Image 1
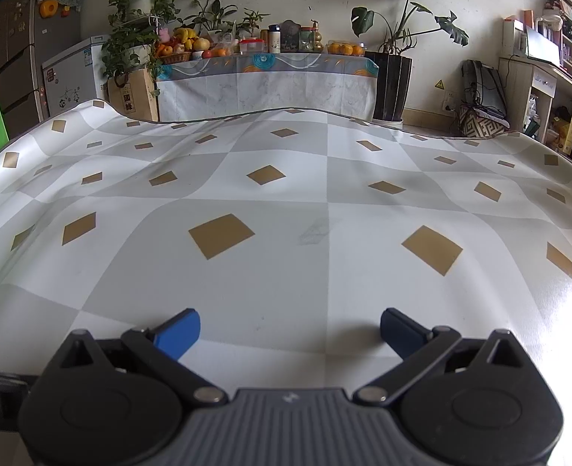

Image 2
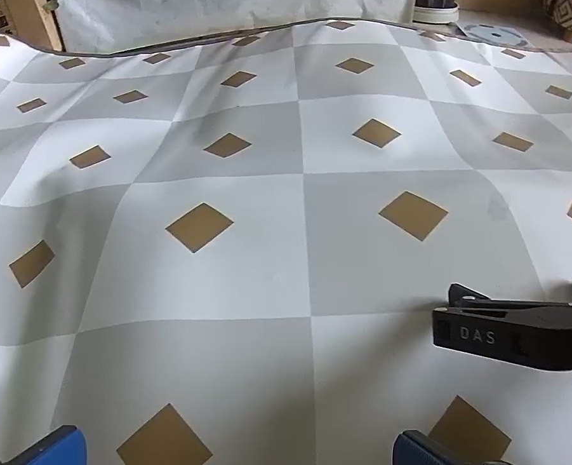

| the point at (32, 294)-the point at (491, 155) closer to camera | the point at (32, 294) |
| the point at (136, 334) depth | 299mm |
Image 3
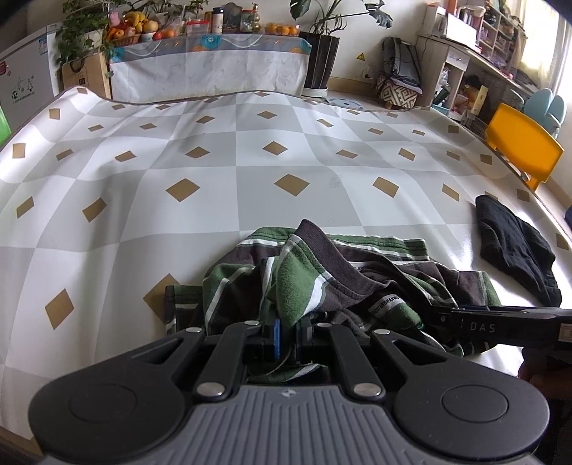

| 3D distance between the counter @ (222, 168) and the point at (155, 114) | 477mm |
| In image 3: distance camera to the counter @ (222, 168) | 437mm |
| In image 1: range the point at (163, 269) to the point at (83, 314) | 71mm |
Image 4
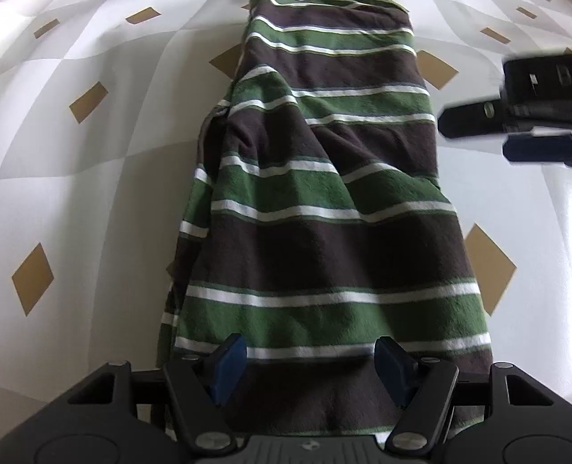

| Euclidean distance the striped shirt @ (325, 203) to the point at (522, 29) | 555mm |
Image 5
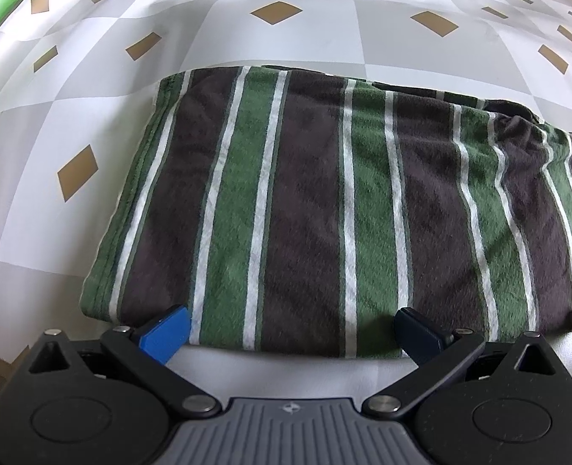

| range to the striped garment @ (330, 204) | 175mm |
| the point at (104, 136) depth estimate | 251mm |
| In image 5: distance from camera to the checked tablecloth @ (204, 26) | 285mm |
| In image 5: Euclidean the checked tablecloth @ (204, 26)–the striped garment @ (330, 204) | 264mm |
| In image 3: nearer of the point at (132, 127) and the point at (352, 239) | the point at (352, 239) |
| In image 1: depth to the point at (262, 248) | 204mm |
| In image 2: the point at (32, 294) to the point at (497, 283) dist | 371mm |
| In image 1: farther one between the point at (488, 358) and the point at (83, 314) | the point at (83, 314) |
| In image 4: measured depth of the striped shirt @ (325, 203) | 185mm |
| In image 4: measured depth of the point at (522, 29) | 391mm |
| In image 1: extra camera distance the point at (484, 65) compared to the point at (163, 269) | 1089mm |
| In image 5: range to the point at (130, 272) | 159mm |
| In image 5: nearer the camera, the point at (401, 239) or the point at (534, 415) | the point at (534, 415) |
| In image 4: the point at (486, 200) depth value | 206mm |
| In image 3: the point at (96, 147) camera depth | 469mm |
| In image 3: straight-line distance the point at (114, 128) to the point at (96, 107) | 224mm |
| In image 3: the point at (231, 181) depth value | 399mm |
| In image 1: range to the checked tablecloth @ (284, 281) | 178mm |
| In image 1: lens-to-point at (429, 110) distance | 1612mm |
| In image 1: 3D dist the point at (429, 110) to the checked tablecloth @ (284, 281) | 1966mm |
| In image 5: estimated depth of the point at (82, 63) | 295mm |
